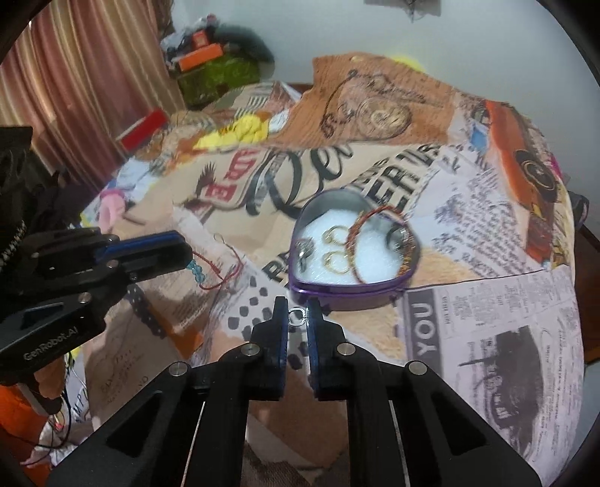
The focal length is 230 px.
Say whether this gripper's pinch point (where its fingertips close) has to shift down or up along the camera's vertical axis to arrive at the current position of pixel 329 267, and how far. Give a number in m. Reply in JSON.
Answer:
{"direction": "up", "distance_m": 0.023}

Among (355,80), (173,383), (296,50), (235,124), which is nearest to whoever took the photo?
(173,383)

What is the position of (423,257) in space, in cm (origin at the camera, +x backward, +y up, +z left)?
(-18.1, -0.9, -11.6)

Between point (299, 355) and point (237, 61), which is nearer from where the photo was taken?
point (299, 355)

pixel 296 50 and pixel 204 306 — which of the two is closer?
pixel 204 306

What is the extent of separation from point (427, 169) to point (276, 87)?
0.86 m

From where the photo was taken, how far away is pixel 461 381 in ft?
0.36

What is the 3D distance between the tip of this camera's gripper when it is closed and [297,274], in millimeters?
26

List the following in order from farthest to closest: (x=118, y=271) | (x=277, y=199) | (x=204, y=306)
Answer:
1. (x=277, y=199)
2. (x=204, y=306)
3. (x=118, y=271)

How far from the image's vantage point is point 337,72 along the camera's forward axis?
17.90 inches

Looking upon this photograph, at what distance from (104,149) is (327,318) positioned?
1.78 metres

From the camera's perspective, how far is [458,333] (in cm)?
13.4

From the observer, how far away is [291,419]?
109 millimetres

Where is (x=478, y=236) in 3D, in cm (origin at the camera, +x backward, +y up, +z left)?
(-18.0, 1.1, -19.1)

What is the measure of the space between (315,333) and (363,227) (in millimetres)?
111

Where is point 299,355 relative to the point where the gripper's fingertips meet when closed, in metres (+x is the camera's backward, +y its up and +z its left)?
(-0.013, -0.035, -0.004)

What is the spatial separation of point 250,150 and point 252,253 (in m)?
0.17

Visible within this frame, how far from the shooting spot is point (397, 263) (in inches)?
6.34

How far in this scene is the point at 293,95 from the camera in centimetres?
79.4

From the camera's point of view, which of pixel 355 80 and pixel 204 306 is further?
pixel 355 80

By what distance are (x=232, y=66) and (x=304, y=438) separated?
172.0 centimetres

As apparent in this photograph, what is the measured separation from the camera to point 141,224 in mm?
291

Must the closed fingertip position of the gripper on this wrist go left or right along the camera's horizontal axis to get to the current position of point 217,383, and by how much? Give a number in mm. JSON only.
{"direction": "left", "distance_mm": 24}

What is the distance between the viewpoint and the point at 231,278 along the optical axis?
7.29 inches

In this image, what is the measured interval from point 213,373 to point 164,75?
191.9 cm

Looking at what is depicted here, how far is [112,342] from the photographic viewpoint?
16.4 cm

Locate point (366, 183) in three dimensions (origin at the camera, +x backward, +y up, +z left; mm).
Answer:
(-230, 67, -78)
